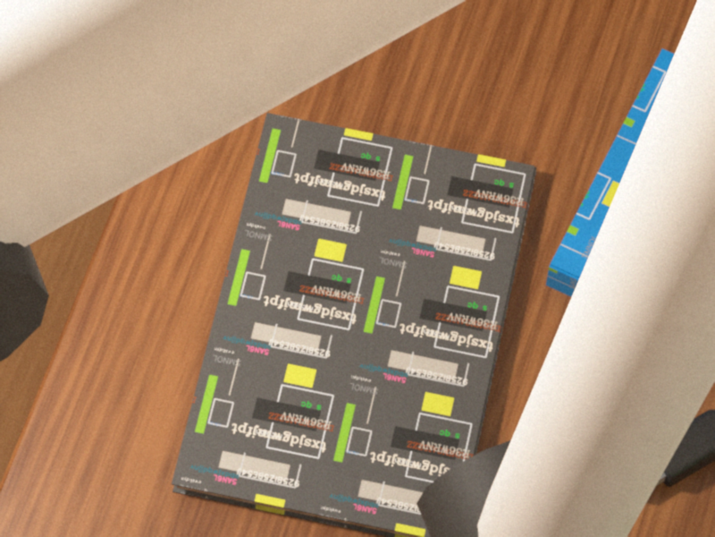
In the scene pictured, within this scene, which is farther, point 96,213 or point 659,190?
point 96,213

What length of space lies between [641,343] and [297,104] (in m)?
0.479

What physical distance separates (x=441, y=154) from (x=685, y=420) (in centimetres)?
39.6

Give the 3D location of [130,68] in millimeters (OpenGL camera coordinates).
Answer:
(-46, 41, -568)

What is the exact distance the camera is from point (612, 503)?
0.889 meters

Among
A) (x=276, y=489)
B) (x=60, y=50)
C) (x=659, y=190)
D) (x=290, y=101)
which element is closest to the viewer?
(x=60, y=50)

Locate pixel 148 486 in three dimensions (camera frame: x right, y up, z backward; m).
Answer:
(-0.087, -0.091, -1.171)

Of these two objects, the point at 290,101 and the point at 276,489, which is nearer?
the point at 276,489

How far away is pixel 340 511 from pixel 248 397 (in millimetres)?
63

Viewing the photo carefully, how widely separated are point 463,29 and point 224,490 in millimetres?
245

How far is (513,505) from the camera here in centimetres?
92.6

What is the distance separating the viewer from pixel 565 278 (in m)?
1.194

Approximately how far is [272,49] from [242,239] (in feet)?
2.115

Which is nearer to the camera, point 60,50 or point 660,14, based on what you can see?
point 60,50

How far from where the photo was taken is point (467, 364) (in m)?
1.183

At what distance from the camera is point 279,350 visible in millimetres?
1185

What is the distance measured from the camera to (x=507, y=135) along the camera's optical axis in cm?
123.8

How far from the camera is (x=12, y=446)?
2179 millimetres

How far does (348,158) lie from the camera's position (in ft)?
4.006

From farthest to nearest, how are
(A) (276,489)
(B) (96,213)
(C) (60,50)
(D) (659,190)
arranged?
1. (B) (96,213)
2. (A) (276,489)
3. (D) (659,190)
4. (C) (60,50)

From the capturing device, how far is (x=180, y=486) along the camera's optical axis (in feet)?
3.809

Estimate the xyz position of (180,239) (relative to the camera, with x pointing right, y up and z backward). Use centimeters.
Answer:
(-7.7, 1.3, -121.7)

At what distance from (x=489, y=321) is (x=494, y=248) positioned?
0.112ft
